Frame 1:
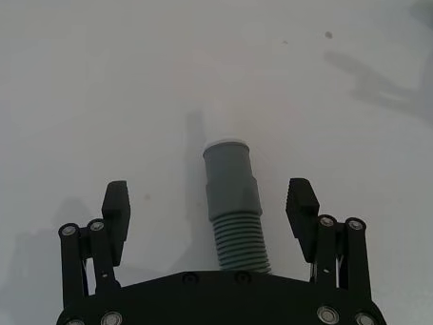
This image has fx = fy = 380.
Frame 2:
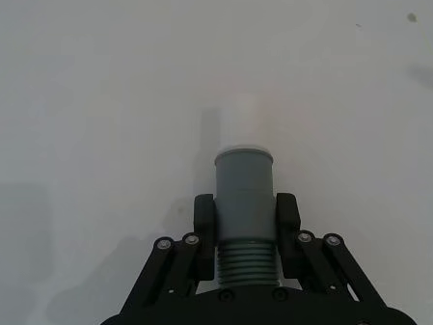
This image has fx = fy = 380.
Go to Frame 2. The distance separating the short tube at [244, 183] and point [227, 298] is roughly 6.0cm.
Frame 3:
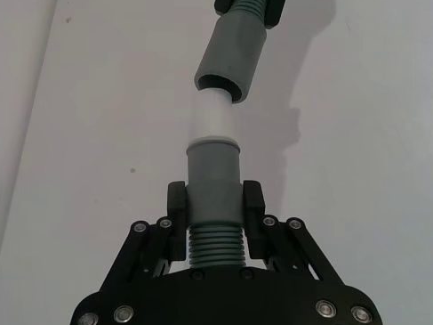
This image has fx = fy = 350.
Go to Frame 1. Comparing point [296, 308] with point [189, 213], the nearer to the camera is point [296, 308].
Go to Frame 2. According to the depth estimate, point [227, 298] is 12.4cm from the camera.
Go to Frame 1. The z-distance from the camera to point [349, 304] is 11.2cm.
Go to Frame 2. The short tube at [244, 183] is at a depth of 17.3cm.
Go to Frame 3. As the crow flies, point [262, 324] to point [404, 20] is 21.2cm.
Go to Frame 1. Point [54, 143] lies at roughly 25.5cm from the camera.
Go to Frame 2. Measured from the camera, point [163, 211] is 20.4cm away.
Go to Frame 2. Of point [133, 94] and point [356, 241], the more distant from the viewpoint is point [133, 94].
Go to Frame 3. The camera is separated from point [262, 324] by 7.8cm.
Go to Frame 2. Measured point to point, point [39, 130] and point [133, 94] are 5.9cm apart.
